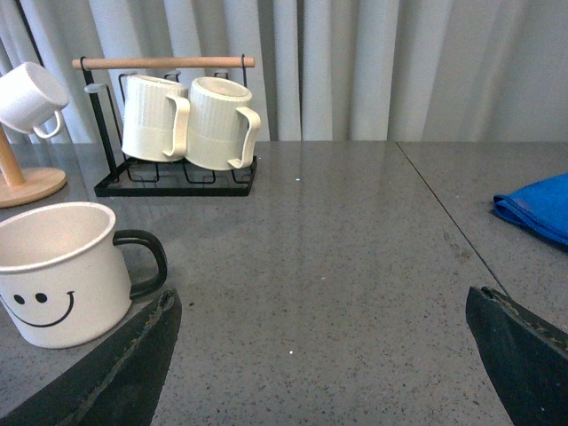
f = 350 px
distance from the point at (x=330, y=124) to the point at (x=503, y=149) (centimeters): 33.4
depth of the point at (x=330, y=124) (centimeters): 71.3
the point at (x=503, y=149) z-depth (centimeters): 67.0
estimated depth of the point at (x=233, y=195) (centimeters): 50.6
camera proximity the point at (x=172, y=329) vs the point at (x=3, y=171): point at (x=172, y=329)
